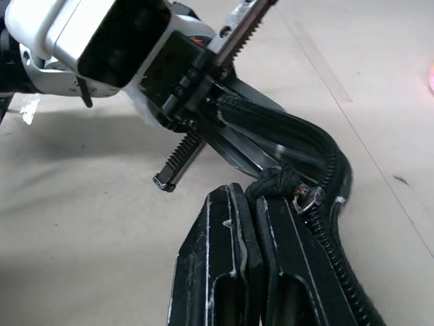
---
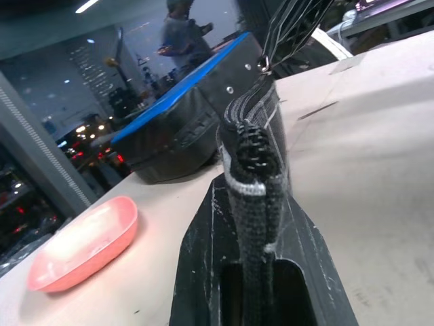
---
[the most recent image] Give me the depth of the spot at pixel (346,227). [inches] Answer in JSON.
{"answer_in": 8.3}
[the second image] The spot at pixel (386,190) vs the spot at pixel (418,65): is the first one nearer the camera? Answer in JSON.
{"answer": true}
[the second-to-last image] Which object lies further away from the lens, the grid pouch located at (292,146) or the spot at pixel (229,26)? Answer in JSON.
{"answer": "spot at pixel (229,26)"}
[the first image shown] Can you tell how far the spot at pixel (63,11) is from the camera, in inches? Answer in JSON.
{"answer_in": 3.7}
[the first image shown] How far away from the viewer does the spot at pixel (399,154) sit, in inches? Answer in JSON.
{"answer_in": 10.9}
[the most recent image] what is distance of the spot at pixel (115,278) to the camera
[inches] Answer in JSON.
{"answer_in": 12.4}
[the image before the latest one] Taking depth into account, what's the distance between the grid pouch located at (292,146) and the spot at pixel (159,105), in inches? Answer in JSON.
{"answer_in": 2.7}
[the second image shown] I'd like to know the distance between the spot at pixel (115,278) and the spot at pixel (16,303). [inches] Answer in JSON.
{"answer_in": 7.7}
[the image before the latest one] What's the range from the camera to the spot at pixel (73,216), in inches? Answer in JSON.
{"answer_in": 9.2}
